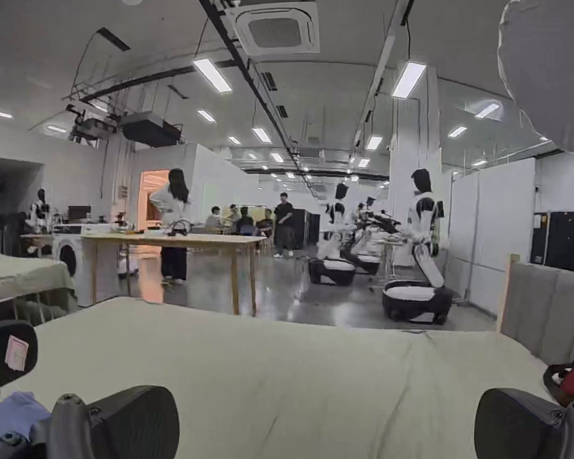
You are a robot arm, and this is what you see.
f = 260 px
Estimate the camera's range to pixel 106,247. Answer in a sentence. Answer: Looking through the camera, pixel 106,247 is about 2.49 meters away.
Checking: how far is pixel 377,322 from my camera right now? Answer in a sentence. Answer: Seen from the camera, pixel 377,322 lies at a depth of 2.34 meters.
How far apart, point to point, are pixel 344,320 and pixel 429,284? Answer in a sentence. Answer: In the real scene, pixel 344,320 and pixel 429,284 are separated by 0.96 meters, point to point.
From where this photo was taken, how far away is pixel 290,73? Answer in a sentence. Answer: Seen from the camera, pixel 290,73 lies at a depth of 6.56 meters.
